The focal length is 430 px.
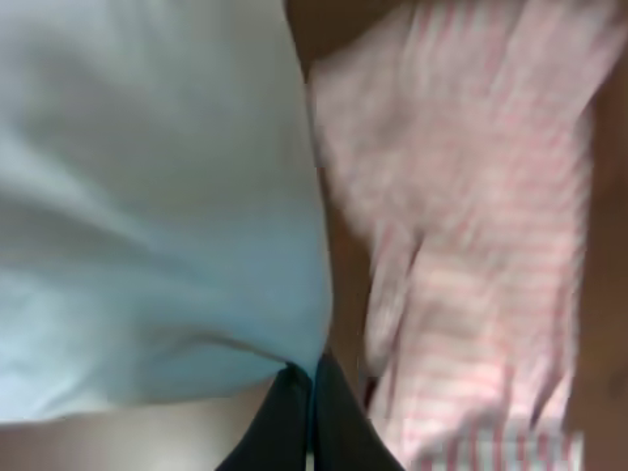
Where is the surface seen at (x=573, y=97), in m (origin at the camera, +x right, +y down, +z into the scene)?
(0.273, -0.145, 0.442)

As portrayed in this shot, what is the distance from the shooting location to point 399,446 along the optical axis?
40.6cm

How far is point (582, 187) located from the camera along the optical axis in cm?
44.4

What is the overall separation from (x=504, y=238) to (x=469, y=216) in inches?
1.79

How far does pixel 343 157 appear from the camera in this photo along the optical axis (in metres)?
0.411

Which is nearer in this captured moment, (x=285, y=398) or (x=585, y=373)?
(x=285, y=398)

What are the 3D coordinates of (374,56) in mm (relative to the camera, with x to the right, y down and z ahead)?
(60, -176, 417)

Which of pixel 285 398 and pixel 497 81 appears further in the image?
pixel 497 81

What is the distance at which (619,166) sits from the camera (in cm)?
47.5

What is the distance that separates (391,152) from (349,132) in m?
0.045

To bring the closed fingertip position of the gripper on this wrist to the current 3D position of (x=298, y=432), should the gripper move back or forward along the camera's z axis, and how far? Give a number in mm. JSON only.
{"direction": "back", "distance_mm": 31}

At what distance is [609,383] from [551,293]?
0.463ft

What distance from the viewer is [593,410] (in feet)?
1.539

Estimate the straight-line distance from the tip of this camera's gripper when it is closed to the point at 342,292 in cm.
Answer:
32.5

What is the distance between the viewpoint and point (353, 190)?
1.341ft

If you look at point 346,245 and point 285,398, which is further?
point 346,245

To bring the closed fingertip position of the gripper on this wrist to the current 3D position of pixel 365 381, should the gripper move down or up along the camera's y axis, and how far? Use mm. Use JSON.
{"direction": "down", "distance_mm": 111}

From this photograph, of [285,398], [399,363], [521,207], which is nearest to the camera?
[285,398]

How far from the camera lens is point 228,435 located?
399mm

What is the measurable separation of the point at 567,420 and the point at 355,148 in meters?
0.376

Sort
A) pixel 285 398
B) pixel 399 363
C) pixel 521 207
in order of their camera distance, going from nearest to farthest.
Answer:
pixel 285 398 → pixel 399 363 → pixel 521 207

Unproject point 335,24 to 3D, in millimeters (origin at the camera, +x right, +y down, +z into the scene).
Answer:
(21, -208, 416)

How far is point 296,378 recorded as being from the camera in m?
0.081

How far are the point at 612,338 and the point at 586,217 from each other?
0.469ft

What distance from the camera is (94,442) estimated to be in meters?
0.378

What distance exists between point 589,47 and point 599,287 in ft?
0.853

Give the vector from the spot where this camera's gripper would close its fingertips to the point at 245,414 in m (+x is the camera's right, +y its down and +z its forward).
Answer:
(-0.065, 0.135, 0.306)
